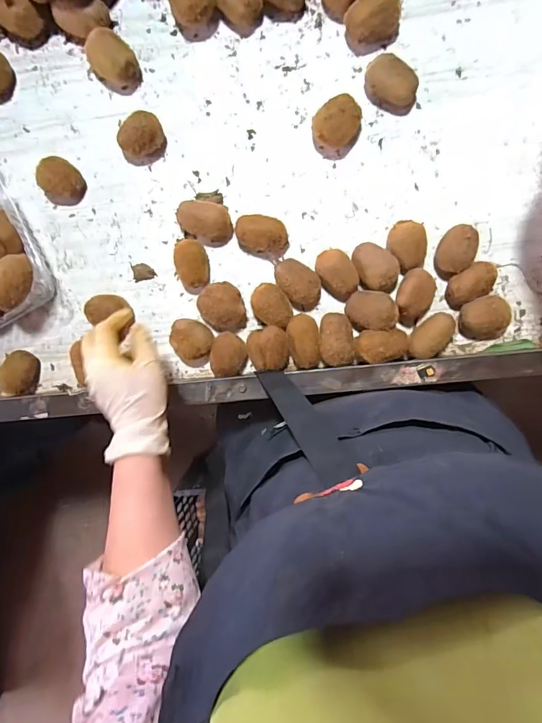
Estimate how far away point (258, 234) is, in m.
0.49
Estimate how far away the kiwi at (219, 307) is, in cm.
51.4
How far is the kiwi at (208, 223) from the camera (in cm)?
50.9
